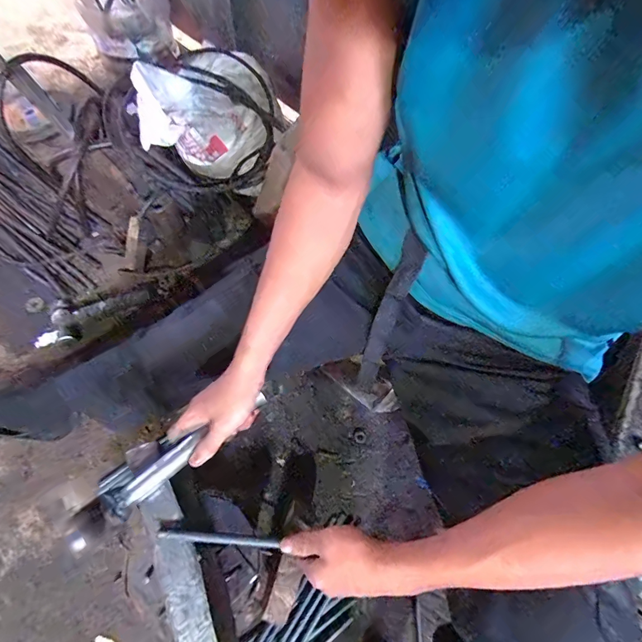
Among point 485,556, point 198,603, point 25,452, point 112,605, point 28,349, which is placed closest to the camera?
point 485,556

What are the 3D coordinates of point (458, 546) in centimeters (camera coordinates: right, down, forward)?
(12.6, 20.6, 33.9)

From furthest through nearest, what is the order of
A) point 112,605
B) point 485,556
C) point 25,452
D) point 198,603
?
point 25,452 → point 112,605 → point 198,603 → point 485,556

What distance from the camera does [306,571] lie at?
419 mm

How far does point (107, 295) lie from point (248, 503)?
0.63 m

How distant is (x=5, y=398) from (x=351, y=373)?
739 millimetres

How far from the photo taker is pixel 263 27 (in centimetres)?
103.6

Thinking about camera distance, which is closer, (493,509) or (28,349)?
(493,509)

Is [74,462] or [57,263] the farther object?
[57,263]

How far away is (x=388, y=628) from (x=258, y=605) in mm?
252

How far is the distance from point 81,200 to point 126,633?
101.3 cm

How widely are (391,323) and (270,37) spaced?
107.2 cm

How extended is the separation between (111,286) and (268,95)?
0.67m

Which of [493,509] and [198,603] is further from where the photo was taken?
[198,603]

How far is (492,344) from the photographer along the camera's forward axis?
1.324 feet

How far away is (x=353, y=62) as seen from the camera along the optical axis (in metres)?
0.27

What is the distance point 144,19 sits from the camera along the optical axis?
1064 millimetres

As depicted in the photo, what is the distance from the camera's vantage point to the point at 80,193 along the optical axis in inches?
39.37

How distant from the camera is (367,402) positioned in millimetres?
859

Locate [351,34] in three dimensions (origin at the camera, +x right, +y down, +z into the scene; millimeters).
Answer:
(21, -195, 253)

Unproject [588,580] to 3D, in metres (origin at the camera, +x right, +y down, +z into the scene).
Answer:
(0.204, 0.198, 0.282)

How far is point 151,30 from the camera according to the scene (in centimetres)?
109.2

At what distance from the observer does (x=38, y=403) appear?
782 millimetres
